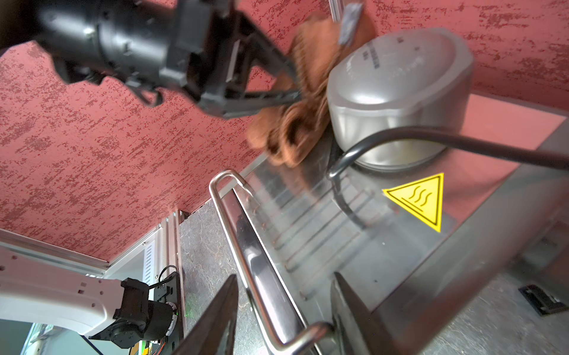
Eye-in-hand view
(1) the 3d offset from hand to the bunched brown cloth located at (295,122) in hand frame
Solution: Right by 11mm, up by 50mm, forward by 103mm
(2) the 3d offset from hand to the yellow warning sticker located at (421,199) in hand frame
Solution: Right by 76mm, up by 28mm, forward by 29mm
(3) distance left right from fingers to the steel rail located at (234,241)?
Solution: Left by 30mm
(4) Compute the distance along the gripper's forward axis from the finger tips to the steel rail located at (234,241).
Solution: About 33mm
